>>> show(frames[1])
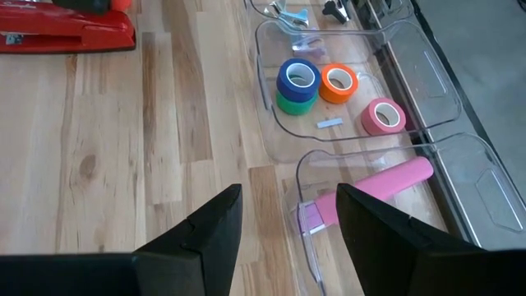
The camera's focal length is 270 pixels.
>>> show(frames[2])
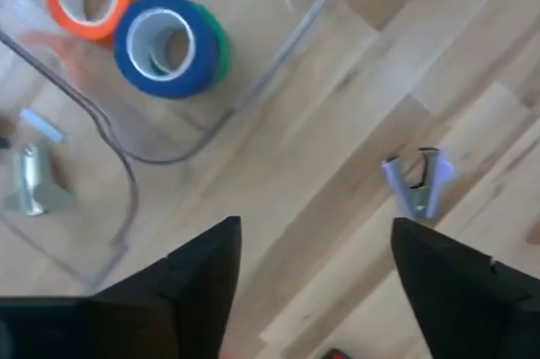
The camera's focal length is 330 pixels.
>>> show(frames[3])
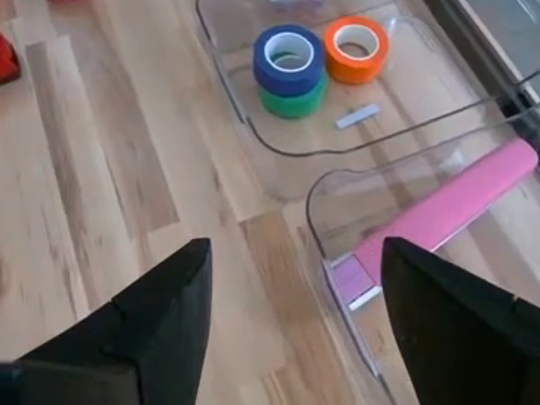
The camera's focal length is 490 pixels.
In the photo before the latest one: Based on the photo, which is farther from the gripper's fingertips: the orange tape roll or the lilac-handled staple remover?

orange tape roll

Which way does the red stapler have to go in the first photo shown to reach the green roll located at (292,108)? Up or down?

down

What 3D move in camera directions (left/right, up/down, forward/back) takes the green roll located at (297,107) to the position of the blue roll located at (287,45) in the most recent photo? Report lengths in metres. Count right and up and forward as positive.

-0.010, 0.054, -0.009

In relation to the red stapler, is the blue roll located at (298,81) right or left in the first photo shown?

right

